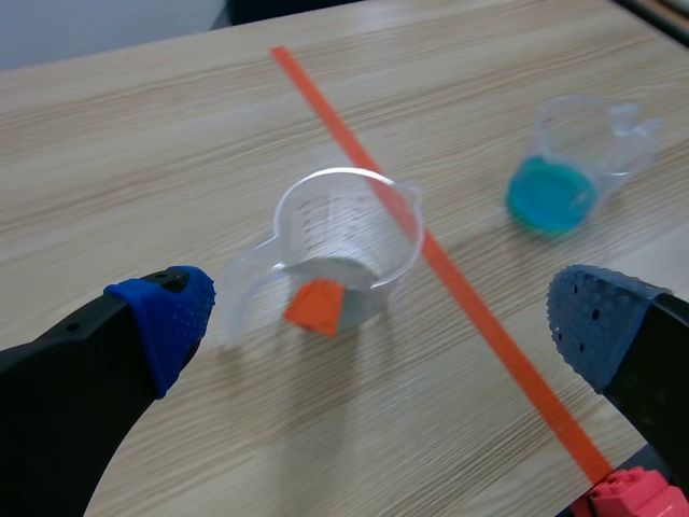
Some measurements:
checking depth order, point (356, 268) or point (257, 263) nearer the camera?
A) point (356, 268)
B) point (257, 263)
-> B
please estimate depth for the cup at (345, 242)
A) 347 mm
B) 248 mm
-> A
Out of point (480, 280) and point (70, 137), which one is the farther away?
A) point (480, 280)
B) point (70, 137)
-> B
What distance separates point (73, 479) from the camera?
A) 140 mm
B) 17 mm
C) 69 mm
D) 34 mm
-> C
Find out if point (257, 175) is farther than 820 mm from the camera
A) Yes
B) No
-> B
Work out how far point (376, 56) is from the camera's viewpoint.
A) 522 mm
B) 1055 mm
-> A
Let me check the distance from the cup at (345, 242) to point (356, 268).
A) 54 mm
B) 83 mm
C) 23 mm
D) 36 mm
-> C
